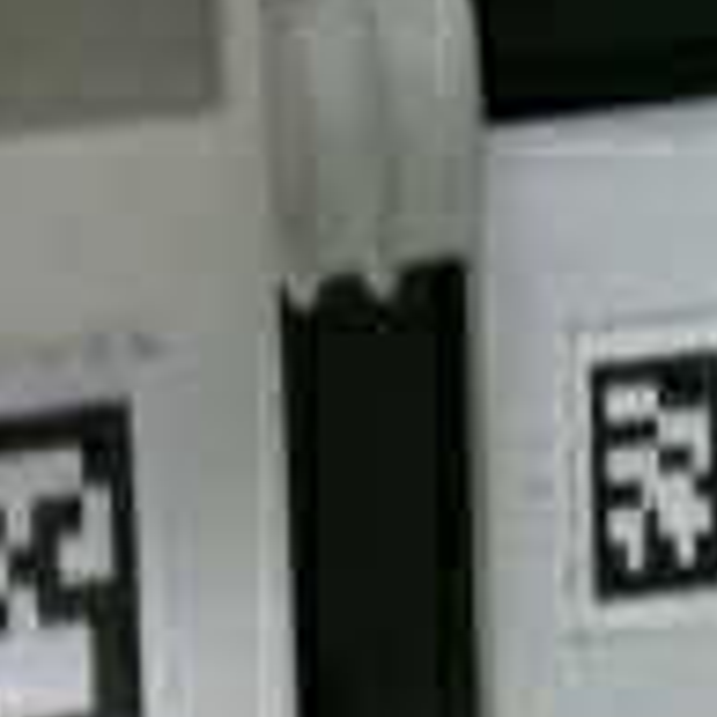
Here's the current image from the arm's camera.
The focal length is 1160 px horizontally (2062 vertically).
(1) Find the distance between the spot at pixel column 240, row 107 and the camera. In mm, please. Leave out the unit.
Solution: 116
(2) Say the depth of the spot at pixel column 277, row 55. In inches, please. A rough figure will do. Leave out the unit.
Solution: 5
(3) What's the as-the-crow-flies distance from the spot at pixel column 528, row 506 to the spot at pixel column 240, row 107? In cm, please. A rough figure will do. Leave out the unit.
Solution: 7
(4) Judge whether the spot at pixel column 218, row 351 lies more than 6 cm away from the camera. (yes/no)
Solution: yes
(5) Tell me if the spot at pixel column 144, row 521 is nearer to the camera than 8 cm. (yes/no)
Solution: no
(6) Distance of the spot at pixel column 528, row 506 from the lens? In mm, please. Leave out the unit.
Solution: 164
